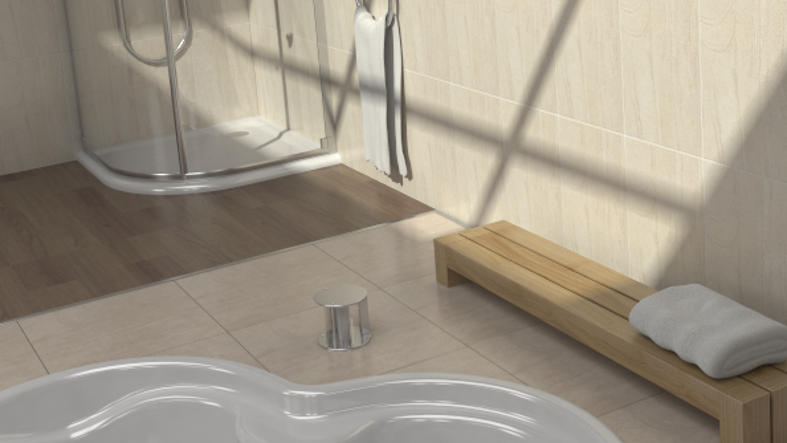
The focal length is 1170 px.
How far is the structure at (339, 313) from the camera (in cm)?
326.3
